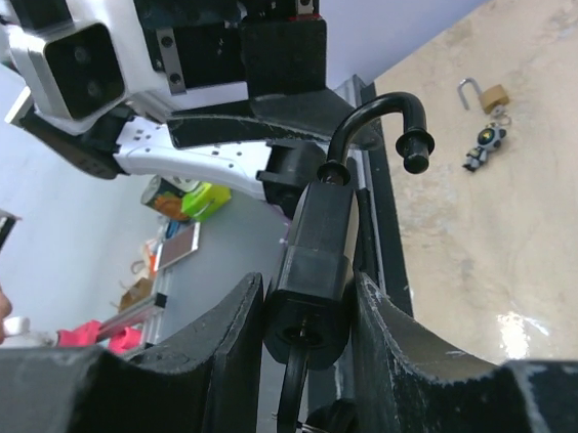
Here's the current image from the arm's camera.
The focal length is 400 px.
What distance separates the spot at (489, 338) from the camera?
A) 112.3 centimetres
B) 20.7 centimetres
C) 36.4 centimetres
D) 63.9 centimetres
C
In this picture, how far from the camera is the spot at (511, 207)?
A) 186.0 centimetres
B) 67.6 centimetres
C) 40.7 centimetres
D) 112.1 centimetres
C
Give an estimate of the distance between the spot at (511, 207) and the spot at (489, 338).
A) 27.9 centimetres
B) 13.9 centimetres
B
I need to know if the spot at (146, 271) is closer than 350 centimetres to the camera.
A) No
B) Yes
B
